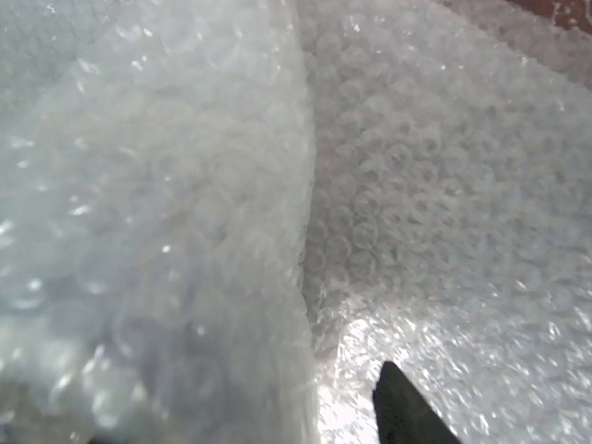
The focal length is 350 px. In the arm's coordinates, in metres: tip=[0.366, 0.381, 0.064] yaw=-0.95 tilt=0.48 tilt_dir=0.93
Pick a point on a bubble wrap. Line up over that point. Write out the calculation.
Bubble wrap: pixel (531, 255)
Going straight down, the gripper lands at: (292, 315)
Offset right in the picture ≈ 0.088 m
Offset up in the picture ≈ 0.027 m
Picture right, in the arm's axes = (cos(yaw), sin(yaw)) = (cos(-0.95), sin(-0.95)) = (0.582, -0.813)
Picture up, in the arm's axes = (-sin(yaw), cos(yaw)) = (0.813, 0.582)
Move = offset right * picture right + offset up * picture up = 0.088 * (0.582, -0.813) + 0.027 * (0.813, 0.582) = (0.073, -0.056) m
Goal = tip + move = (0.366, 0.381) + (0.073, -0.056) = (0.439, 0.325) m
Length of the move = sqrt(0.073^2 + (-0.056)^2) = 0.092 m
Lined up to begin with (within 0.02 m)? 0.092 >= 0.02, so no
